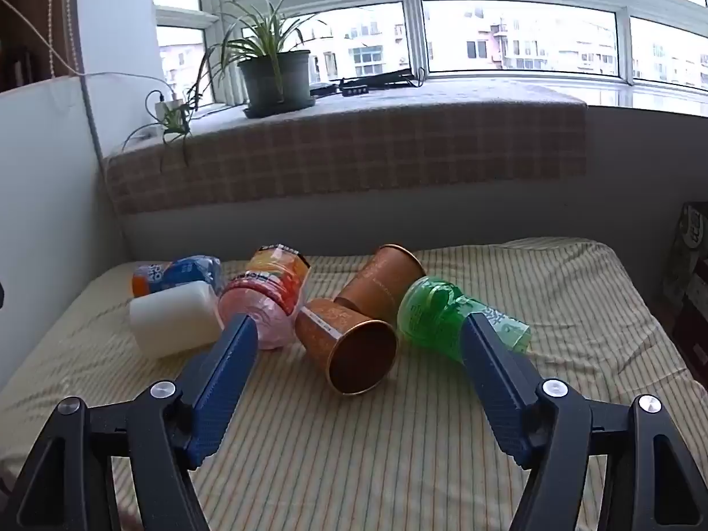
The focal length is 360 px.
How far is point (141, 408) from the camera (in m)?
0.061
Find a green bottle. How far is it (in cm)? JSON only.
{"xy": [434, 309], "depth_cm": 30.3}
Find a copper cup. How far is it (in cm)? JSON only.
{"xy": [354, 347], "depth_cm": 32.1}
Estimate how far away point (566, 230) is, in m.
0.569
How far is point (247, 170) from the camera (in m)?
0.590
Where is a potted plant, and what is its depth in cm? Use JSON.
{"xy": [274, 73], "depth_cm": 61.4}
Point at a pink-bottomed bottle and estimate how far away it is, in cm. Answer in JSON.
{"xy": [265, 290], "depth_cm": 32.6}
